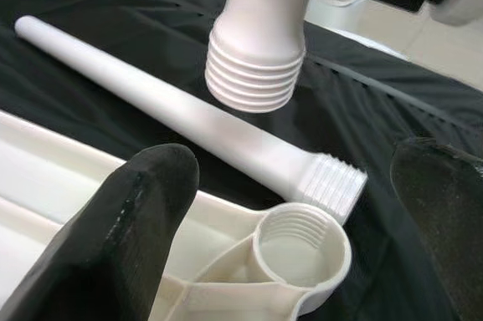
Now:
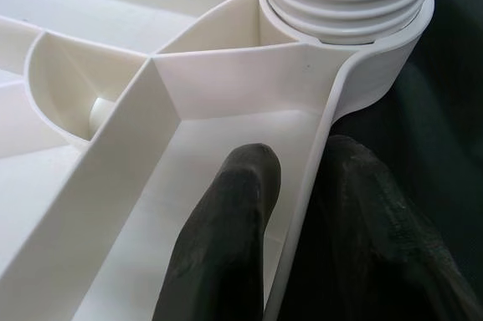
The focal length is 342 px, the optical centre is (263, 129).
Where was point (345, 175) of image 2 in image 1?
on the gripper
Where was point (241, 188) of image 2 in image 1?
on the gripper
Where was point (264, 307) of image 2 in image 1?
on the gripper
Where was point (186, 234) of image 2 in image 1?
on the gripper
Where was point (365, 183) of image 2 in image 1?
on the gripper
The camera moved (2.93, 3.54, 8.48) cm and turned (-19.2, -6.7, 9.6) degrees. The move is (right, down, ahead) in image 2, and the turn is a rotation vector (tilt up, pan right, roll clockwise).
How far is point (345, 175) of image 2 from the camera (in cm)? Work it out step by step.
In image 1: it moves with the camera, so can't triangulate
Estimated depth ≈ 7.3 cm
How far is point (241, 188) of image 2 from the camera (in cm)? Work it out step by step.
In image 1: it moves with the camera, so can't triangulate
Estimated depth ≈ 6.7 cm
